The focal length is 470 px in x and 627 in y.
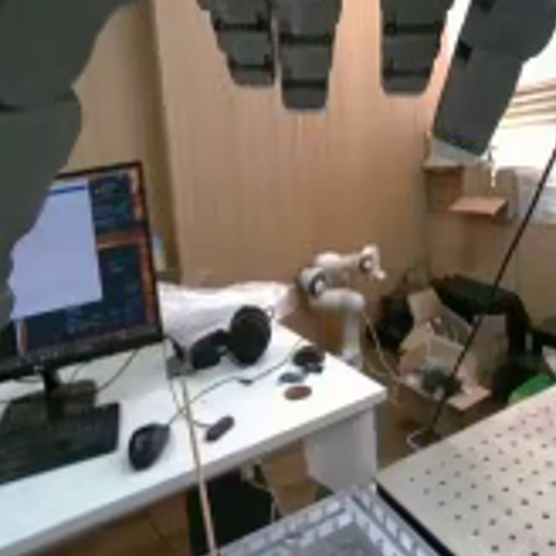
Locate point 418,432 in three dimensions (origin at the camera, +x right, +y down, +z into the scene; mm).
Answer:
(707, 584, 2345)

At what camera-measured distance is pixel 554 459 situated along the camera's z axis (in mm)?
568

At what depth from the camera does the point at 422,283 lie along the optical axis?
3418 mm

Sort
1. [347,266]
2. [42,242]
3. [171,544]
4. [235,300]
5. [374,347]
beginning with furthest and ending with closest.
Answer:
[374,347] > [347,266] > [171,544] > [235,300] > [42,242]

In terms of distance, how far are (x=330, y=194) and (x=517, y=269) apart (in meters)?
1.214

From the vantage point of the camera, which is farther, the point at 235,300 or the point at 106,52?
the point at 106,52

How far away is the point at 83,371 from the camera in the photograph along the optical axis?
3.987ft

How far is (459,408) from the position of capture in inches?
91.32

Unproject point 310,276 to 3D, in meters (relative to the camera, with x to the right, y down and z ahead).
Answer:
(0.190, -0.008, 2.755)

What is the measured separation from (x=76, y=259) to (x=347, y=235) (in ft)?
7.726

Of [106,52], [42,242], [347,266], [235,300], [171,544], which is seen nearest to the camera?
[42,242]

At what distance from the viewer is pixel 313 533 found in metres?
0.515

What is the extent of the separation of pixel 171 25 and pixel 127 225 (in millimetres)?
1841

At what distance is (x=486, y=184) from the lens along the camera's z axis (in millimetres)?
3084

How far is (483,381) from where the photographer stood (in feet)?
8.019

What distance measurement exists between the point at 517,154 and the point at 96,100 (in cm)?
257.3

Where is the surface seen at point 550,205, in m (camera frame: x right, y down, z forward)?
(1.627, -0.328, 2.753)

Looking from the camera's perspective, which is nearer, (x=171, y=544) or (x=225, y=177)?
(x=171, y=544)

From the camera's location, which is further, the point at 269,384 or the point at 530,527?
the point at 269,384

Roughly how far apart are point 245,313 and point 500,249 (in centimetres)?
235.6

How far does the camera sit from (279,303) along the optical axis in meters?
1.308

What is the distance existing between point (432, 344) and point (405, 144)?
134.9cm

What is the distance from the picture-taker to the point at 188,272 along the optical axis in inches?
107.53
